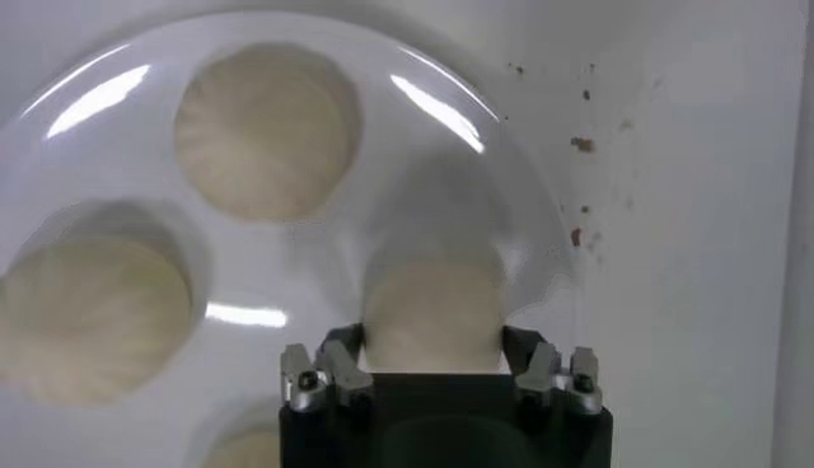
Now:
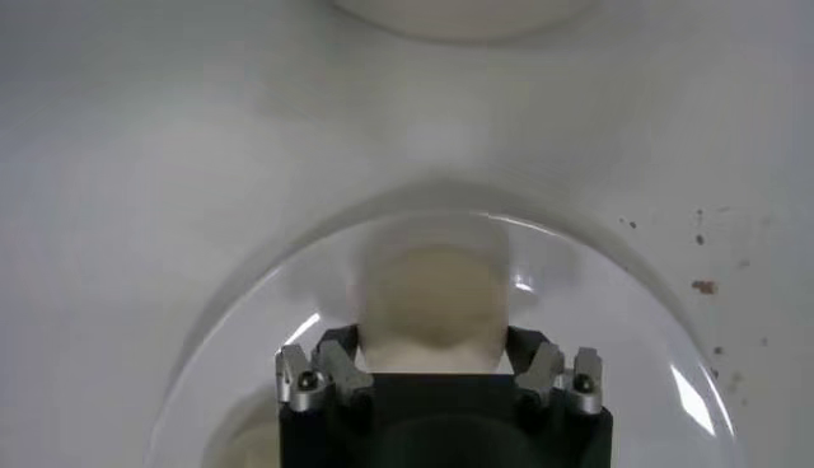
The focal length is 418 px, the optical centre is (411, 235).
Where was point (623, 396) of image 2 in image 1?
[483, 244]
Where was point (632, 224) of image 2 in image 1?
[519, 69]
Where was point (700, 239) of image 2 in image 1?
[586, 94]
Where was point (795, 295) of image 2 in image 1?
[669, 161]
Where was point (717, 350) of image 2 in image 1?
[585, 209]
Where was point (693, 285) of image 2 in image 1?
[572, 142]
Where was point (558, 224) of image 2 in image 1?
[439, 62]
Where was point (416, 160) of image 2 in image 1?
out of view
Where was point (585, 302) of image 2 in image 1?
[453, 144]
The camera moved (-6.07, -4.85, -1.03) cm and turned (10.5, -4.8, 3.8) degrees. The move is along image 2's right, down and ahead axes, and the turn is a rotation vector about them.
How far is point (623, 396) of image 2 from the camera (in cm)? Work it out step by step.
Match in image 1: (483, 244)
Lens distortion: small
Without the rotation = (483, 244) rotated by (-10.5, 4.8, -3.8) degrees = (525, 316)
Parallax in x = 525 − 623 = -98 px
Pixels from centre = 525 − 411 = 114 px
Depth = (focal length × move right − pixels from centre × move ahead) / parallax = (418 × (-6.07) − 114 × (-1.03)) / (-98) = (-2537.26 − (-117.42)) / (-98) = -2419.84 / (-98) = 24.7 cm
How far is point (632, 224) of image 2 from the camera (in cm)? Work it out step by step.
Match in image 1: (519, 69)
Lens distortion: small
Without the rotation = (519, 69) rotated by (-10.5, 4.8, -3.8) degrees = (542, 142)
Parallax in x = 542 − 632 = -90 px
Pixels from centre = 542 − 411 = 131 px
Depth = (focal length × move right − pixels from centre × move ahead) / parallax = (418 × (-6.07) − 131 × (-1.03)) / (-90) = (-2537.26 − (-134.93)) / (-90) = -2402.33 / (-90) = 26.7 cm
